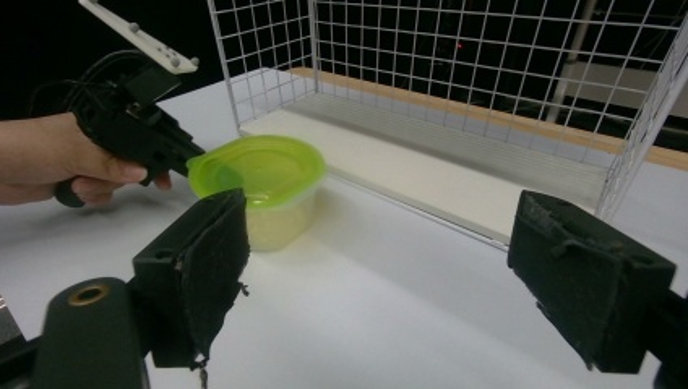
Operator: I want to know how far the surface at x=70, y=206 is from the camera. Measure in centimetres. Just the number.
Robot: 32.3
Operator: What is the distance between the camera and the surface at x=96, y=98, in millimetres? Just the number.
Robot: 270
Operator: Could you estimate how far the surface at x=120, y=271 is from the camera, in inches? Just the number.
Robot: 11.0
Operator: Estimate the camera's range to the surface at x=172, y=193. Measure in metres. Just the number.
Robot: 0.364
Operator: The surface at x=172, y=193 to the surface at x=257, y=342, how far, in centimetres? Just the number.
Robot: 20.6
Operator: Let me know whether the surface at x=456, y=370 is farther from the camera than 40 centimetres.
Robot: no
